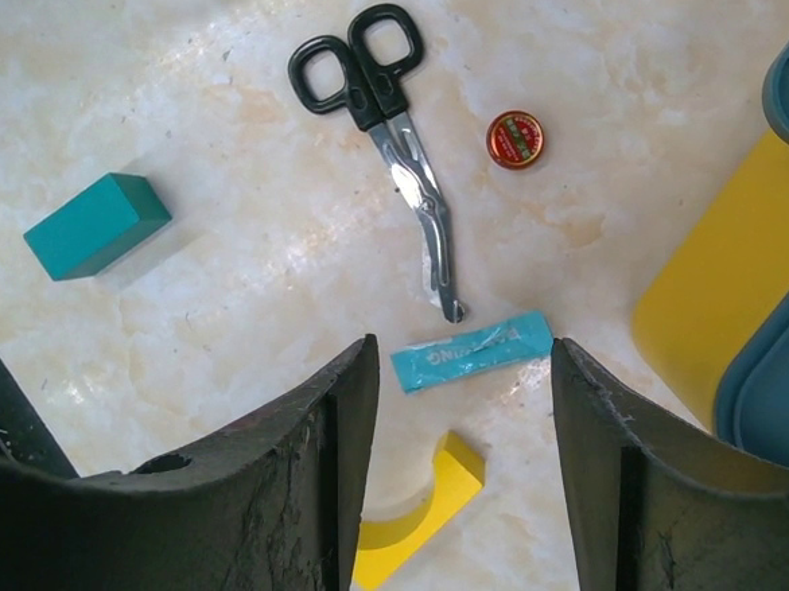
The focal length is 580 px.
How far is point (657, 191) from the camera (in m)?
0.269
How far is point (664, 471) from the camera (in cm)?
6.8
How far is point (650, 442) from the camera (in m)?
0.084
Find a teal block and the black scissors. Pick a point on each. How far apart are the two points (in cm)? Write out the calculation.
Teal block: pixel (108, 220), depth ≈ 25.1 cm
Black scissors: pixel (370, 93), depth ≈ 26.4 cm
Difference in the image plane ≈ 12.7 cm
Depth difference = 26.4 - 25.1 = 1.3 cm
Distance = √(difference in the image plane² + depth difference²) = √(12.7² + 1.3²) = 12.8 cm
